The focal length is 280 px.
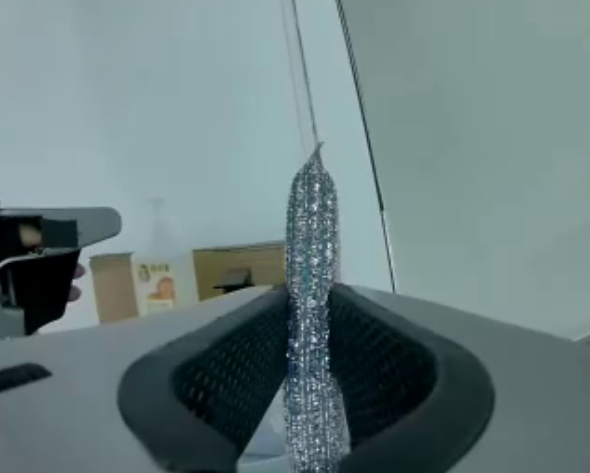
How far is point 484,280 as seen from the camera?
0.654 meters

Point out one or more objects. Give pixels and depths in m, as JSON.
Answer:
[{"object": "scrubber", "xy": [309, 239], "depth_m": 0.111}]

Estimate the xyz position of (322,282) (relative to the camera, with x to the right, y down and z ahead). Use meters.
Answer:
(0.010, 0.017, 0.110)

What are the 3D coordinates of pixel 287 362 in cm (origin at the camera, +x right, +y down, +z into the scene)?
(-0.3, 5.0, 11.3)

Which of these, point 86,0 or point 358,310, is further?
point 86,0

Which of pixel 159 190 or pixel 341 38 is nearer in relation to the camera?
pixel 341 38

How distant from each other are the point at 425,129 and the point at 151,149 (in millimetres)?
677

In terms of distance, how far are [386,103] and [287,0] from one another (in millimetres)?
357

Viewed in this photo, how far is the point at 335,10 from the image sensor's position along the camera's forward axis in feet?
1.499

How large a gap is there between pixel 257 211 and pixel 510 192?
0.633 m

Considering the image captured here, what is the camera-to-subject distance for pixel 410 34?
0.594 metres

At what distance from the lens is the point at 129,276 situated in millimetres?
613

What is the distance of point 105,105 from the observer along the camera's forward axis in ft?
2.046

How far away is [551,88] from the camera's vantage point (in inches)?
21.18

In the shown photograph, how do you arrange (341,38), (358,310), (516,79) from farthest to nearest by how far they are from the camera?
(516,79) > (341,38) > (358,310)

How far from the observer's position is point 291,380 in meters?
0.113

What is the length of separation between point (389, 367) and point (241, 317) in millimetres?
45

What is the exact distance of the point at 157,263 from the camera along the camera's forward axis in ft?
1.518
